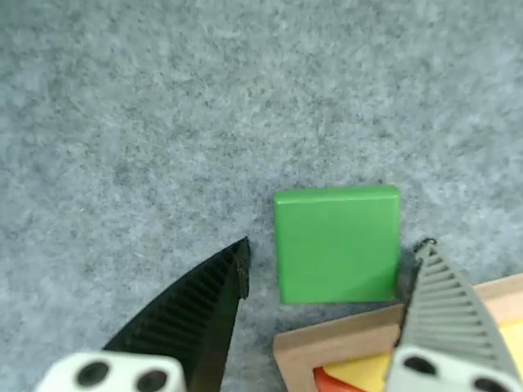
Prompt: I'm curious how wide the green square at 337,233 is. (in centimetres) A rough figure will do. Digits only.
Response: 4

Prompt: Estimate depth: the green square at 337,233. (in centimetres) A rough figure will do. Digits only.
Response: 11

